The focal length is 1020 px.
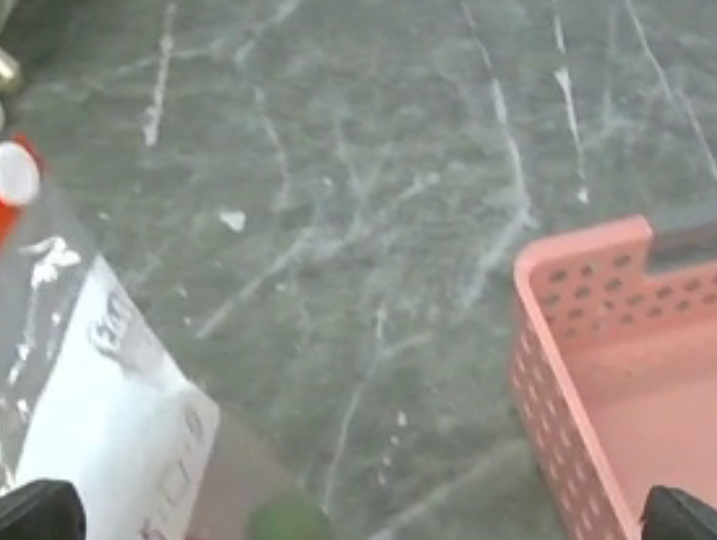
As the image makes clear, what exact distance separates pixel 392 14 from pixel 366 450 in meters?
0.277

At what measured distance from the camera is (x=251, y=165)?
535 millimetres

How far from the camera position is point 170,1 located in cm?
60.2

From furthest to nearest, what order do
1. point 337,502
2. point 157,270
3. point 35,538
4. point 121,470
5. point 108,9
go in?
point 108,9
point 157,270
point 337,502
point 121,470
point 35,538

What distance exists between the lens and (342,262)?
50.2 centimetres

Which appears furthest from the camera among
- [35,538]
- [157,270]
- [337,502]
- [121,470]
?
[157,270]

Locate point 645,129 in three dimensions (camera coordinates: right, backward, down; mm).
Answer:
(157, -565, -76)

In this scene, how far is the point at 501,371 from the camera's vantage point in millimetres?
471

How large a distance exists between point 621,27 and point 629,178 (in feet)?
0.378

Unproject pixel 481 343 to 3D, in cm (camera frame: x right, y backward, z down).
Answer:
(5.8, -47.9, 3.5)

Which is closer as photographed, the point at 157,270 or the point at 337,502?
the point at 337,502

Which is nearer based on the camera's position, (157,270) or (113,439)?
(113,439)

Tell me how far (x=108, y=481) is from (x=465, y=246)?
0.307m

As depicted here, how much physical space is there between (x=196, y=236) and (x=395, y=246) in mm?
97

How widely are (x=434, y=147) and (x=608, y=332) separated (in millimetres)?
145

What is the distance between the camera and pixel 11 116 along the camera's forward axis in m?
0.546

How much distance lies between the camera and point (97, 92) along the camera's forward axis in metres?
0.558

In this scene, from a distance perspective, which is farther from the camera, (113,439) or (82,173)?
(82,173)

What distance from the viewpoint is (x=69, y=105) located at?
0.552m

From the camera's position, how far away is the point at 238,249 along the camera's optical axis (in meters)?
0.504

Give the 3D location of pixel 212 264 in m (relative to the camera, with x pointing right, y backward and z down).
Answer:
(-0.070, -0.497, -0.002)

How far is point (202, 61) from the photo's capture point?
57.6 cm

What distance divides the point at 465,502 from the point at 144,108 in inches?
10.67
